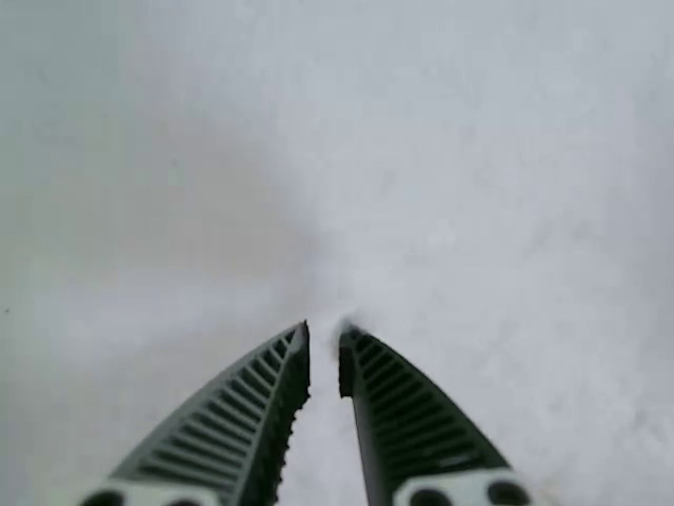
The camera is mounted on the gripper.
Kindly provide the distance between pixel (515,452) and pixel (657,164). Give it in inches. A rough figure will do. ~4 in
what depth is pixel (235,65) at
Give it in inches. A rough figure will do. 5 in.
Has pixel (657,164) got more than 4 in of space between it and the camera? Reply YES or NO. YES
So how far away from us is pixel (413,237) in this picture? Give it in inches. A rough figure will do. Estimated at 6 in.
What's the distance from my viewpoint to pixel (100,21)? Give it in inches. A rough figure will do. Estimated at 5 in.
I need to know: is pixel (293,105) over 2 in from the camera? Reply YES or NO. YES
